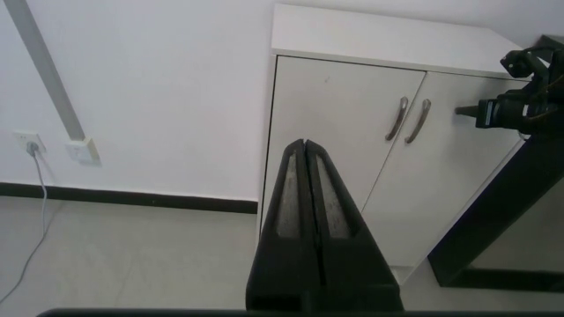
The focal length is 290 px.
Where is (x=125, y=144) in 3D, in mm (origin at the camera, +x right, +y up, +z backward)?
(-475, 50, -880)

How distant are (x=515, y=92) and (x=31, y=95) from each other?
1077mm

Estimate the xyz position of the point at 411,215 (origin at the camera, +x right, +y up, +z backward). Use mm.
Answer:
(317, -130, -692)

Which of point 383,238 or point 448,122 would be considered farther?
point 383,238

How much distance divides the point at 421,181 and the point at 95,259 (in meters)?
0.970

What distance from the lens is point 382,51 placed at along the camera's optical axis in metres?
0.457

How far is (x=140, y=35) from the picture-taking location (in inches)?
26.41

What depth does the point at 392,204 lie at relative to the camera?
2.174 ft

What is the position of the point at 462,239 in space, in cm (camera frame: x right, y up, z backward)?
(55.0, -23.9, -86.4)

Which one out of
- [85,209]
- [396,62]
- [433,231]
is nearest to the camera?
[396,62]

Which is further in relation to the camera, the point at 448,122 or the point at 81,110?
the point at 81,110

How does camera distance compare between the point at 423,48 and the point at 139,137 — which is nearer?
the point at 423,48

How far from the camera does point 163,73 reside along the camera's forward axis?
0.731m

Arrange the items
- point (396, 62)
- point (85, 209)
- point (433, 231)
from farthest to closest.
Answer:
point (85, 209) > point (433, 231) > point (396, 62)

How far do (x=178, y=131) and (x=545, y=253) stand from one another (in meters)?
1.130

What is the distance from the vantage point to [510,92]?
1.308 feet

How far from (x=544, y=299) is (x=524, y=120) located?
97.9 centimetres

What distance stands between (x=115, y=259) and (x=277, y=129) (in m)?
0.756

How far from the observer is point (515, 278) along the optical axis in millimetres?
937

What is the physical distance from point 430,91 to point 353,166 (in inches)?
7.58

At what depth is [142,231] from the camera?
983 millimetres

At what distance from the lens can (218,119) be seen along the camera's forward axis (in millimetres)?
818

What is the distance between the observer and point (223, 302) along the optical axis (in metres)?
0.846
